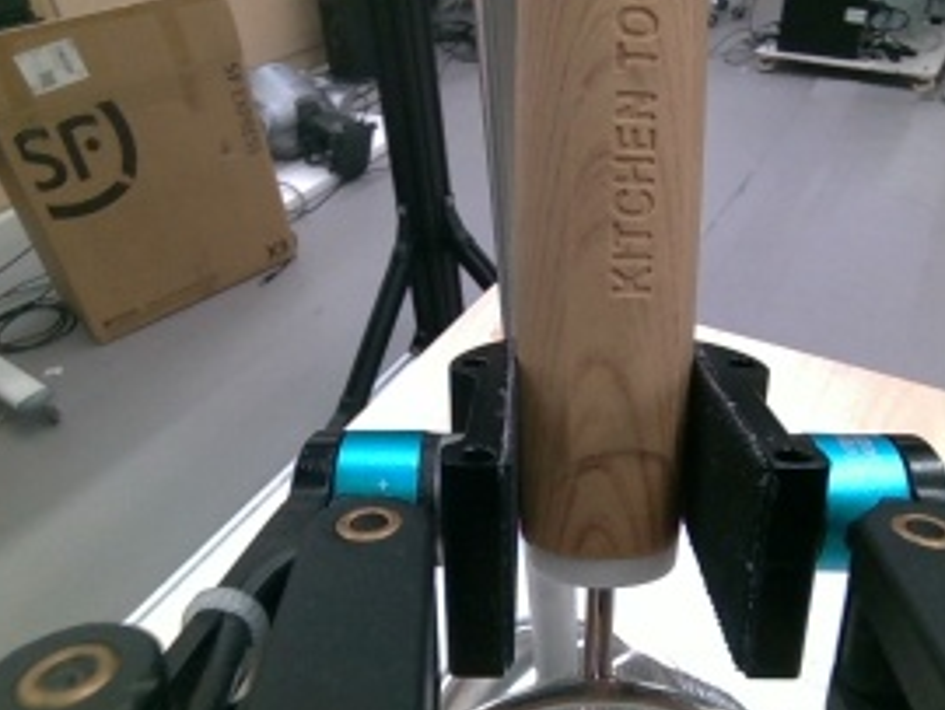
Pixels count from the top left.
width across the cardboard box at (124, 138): 51 cm
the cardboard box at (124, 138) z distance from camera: 151 cm
